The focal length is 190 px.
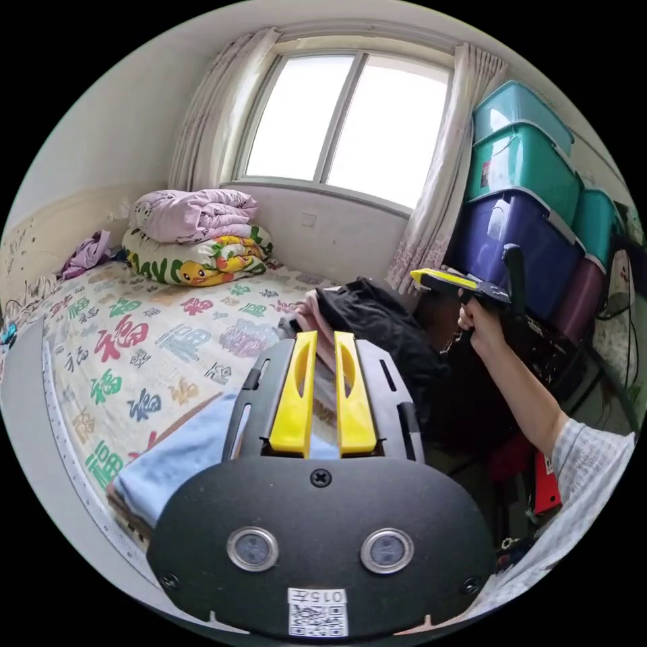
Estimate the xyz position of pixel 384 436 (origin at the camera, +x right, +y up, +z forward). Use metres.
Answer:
(0.022, -0.040, 0.062)

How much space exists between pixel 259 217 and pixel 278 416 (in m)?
1.603

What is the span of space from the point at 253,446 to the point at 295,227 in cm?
146.2

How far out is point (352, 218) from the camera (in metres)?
1.145

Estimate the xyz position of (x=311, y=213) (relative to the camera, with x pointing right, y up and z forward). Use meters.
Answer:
(-0.109, 0.824, 1.193)

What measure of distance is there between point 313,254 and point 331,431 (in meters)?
1.234

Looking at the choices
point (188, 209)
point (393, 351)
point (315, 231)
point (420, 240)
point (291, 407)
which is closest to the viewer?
point (291, 407)

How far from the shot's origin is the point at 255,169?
1228 mm

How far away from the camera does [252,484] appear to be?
4.2cm

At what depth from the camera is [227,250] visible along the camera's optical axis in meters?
0.901

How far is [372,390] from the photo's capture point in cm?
8.1

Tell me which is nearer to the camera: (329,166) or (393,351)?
(393,351)

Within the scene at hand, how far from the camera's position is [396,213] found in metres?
1.045

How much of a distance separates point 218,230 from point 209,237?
7.0 cm

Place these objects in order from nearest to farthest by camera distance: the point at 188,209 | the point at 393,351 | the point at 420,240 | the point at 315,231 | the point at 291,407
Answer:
the point at 291,407, the point at 393,351, the point at 188,209, the point at 420,240, the point at 315,231

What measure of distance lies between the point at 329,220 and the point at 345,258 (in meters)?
0.298

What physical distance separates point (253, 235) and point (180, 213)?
20.84 inches

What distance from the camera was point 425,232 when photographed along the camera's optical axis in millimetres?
864

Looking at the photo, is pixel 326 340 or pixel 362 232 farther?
pixel 362 232

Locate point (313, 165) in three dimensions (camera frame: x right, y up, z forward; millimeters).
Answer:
(-102, 1252, 1118)

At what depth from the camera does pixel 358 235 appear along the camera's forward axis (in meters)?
1.185

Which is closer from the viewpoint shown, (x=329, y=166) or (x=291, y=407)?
(x=291, y=407)

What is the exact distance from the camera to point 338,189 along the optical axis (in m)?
1.099
